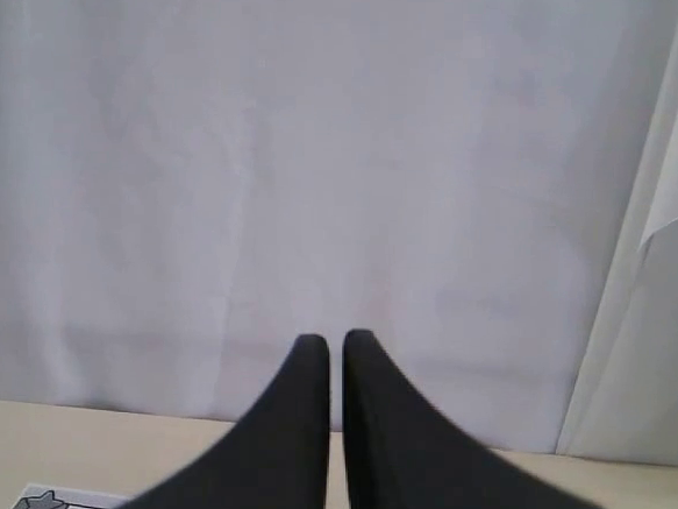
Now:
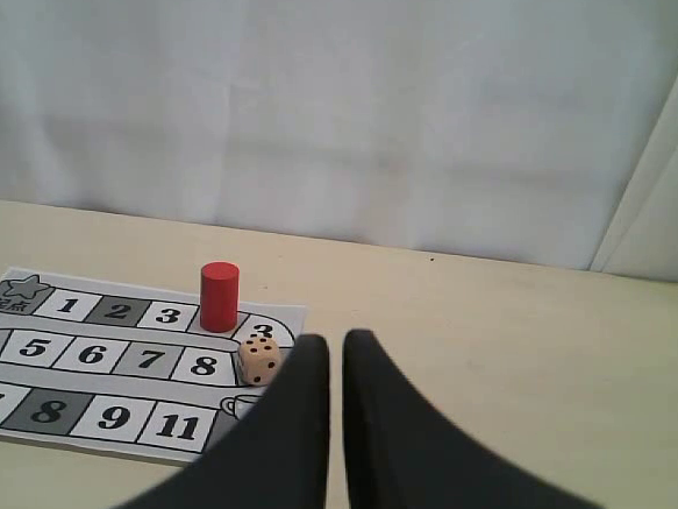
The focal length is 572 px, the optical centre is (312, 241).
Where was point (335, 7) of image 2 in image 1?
[314, 239]
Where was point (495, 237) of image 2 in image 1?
[467, 423]
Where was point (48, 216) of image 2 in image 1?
[59, 418]
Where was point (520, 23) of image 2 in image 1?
[467, 250]
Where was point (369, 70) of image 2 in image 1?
[345, 286]
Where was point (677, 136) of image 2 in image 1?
[612, 337]
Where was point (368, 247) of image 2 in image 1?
hidden
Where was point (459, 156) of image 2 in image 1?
[428, 354]
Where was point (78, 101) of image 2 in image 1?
[93, 316]
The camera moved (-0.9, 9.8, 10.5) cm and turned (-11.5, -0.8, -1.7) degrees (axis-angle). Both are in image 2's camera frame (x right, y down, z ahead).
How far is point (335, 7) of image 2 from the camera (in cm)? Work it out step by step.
In image 1: (314, 239)
Lens distortion: small
With the camera's turn undone = (314, 239) rotated by (11.5, 0.8, 1.7) degrees = (324, 123)
Parallax in y = 123 - 7 = 116 px
Pixels from centre = 123 - 241 = -118 px
Depth = (focal length * move down - pixels from centre * move ahead) / parallax = (572 * 9.8 - (-118) * 10.5) / 116 = (5605.6 - (-1239)) / 116 = 6844.6 / 116 = 59.0 cm
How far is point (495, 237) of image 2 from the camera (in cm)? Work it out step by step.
In image 1: (467, 423)
Lens distortion: small
With the camera's turn undone = (467, 423) rotated by (11.5, 0.8, 1.7) degrees = (465, 307)
Parallax in y = 307 - 237 = 70 px
Pixels from centre = 307 - 241 = 66 px
Depth = (focal length * move down - pixels from centre * move ahead) / parallax = (572 * 9.8 - 66 * 10.5) / 70 = (5605.6 - 693) / 70 = 4912.6 / 70 = 70.2 cm
